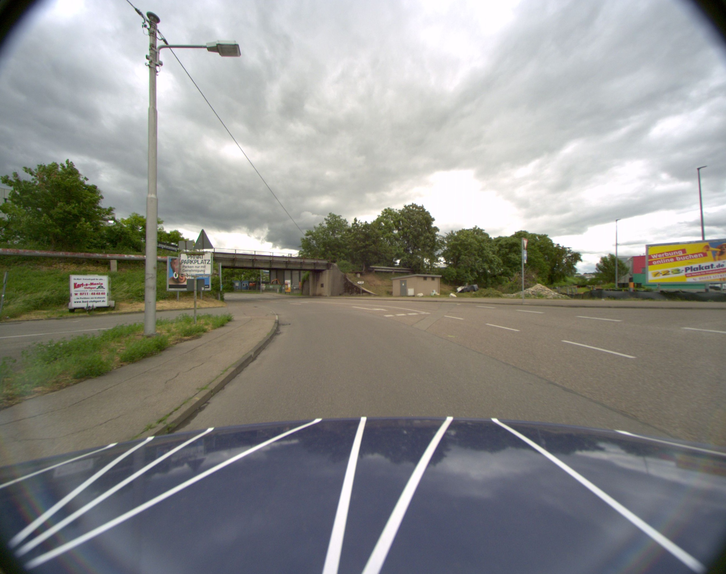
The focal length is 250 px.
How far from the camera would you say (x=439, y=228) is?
52.8 m

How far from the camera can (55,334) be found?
30.4ft

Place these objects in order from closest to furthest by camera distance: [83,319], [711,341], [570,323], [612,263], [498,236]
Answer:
[711,341] → [570,323] → [83,319] → [612,263] → [498,236]

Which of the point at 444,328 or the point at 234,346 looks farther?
the point at 444,328

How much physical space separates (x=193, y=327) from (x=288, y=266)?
29617mm

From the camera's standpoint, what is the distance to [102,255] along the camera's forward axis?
22187 millimetres

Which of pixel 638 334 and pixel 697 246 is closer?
pixel 638 334

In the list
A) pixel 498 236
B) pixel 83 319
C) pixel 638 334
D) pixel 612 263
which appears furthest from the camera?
pixel 498 236

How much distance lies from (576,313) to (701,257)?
13.4 m

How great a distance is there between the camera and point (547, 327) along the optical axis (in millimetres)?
8784

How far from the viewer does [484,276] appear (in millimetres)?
63286

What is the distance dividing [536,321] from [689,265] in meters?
16.9

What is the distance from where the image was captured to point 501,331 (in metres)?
8.35

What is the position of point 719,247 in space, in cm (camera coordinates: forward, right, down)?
(1633, 2276, -272)

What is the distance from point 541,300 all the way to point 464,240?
1551 inches

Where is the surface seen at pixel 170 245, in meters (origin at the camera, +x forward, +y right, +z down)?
(36.58, -27.78, -6.31)

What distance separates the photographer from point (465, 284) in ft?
180

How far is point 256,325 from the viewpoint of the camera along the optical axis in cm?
1121

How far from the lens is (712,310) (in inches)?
483

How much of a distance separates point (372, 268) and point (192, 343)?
39703 millimetres

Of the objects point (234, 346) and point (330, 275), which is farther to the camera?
point (330, 275)

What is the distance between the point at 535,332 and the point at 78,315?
2337cm

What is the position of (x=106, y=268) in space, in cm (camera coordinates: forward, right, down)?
(2279, -2306, -194)
